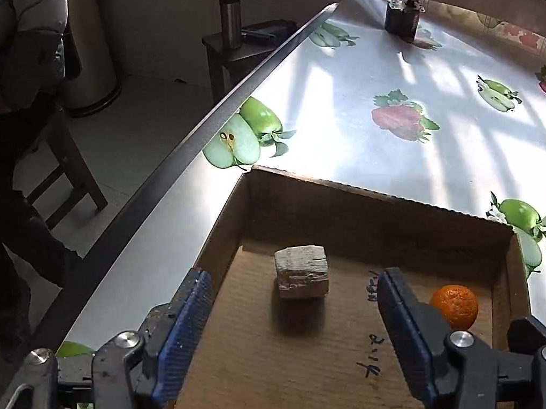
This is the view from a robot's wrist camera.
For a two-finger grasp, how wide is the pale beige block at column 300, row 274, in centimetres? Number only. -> 3
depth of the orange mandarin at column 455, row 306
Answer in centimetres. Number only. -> 17
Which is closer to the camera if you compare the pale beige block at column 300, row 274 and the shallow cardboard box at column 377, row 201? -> pale beige block
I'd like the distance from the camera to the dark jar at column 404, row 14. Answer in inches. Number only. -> 18
